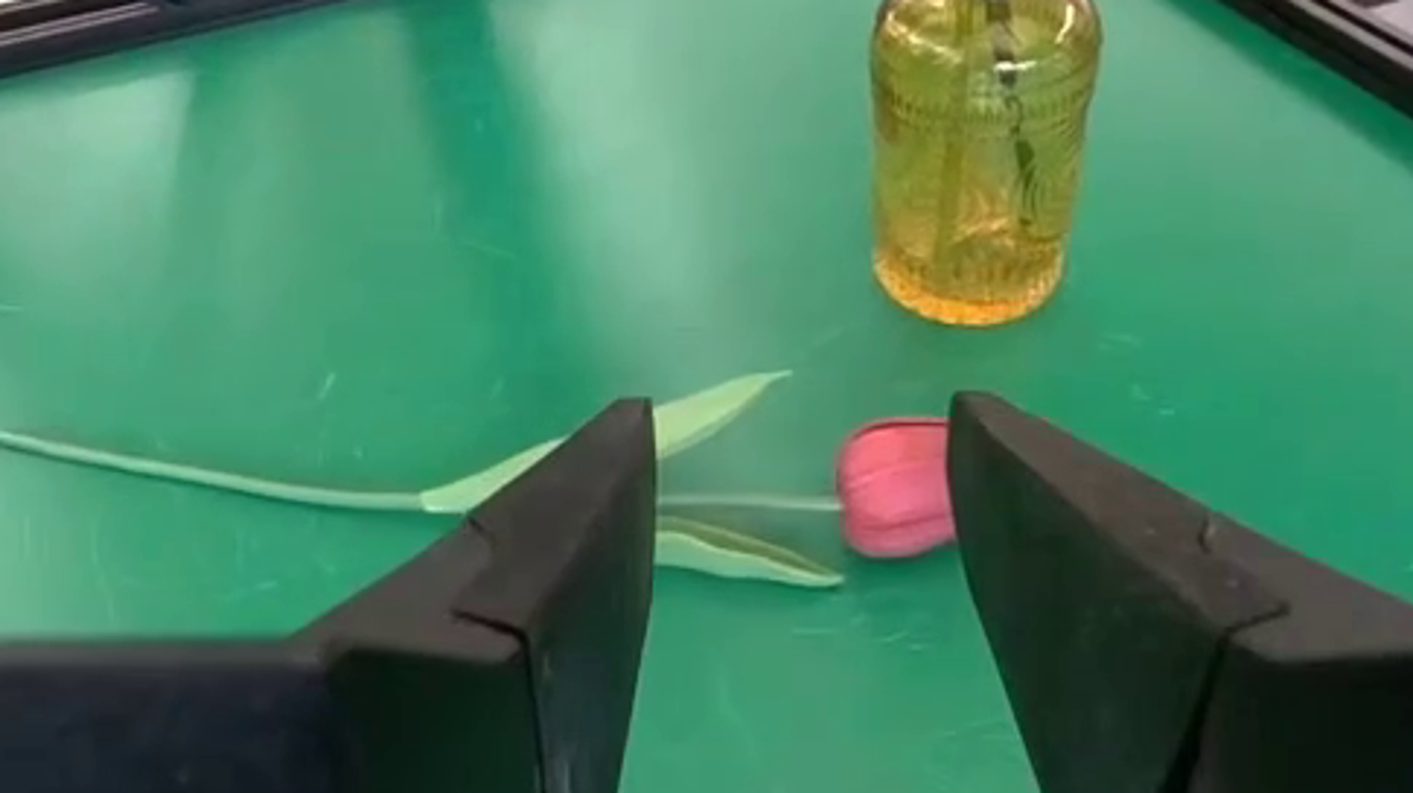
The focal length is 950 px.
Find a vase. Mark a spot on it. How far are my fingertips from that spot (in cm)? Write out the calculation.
Where the fingertips would meet: pixel (781, 449), depth ≈ 10.9 cm
Vase: pixel (986, 24), depth ≈ 23.9 cm
Forward = object depth - fingertip depth = 23.9 - 10.9 = 13.0 cm
Right of the fingertips ≈ 6.5 cm
Down from the fingertips ≈ -8.6 cm
Straight-line distance = sqrt(forward^2 + right^2 + down^2) = sqrt(13.0^2 + 6.5^2 + (-8.6)^2) = 16.9 cm
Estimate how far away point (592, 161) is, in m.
0.402
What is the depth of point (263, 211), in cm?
40.8
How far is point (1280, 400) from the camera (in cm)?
27.0
